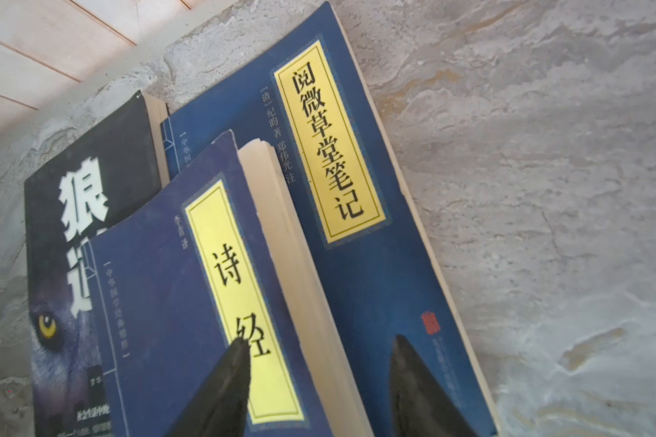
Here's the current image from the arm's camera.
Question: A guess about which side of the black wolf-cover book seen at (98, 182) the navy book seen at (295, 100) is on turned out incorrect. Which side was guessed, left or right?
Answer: left

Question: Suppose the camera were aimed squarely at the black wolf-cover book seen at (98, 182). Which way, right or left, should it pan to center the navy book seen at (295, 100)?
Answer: right

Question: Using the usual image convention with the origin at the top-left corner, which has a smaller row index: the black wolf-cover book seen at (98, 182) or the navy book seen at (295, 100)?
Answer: the navy book

